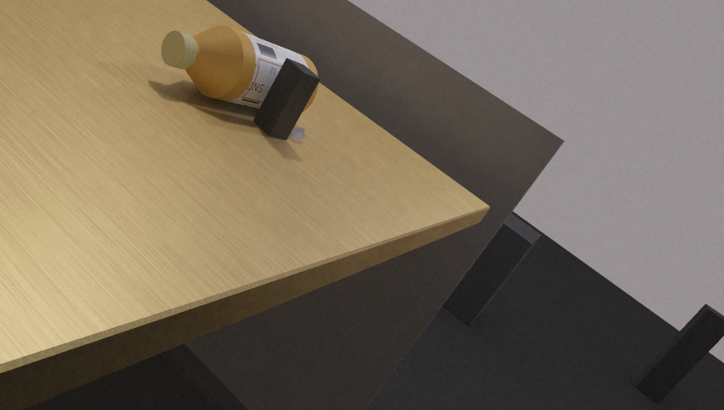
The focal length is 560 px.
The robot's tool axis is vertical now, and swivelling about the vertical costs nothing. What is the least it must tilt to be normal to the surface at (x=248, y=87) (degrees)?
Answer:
81°
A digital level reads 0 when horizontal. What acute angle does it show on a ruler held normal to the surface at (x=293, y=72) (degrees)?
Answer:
0°
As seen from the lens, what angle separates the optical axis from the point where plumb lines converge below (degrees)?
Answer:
72°
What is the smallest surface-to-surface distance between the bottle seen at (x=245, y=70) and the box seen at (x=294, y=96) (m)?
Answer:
0.007m
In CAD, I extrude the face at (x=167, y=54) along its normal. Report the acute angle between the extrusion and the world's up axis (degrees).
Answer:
90°
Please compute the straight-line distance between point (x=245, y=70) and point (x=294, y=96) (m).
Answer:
0.049m
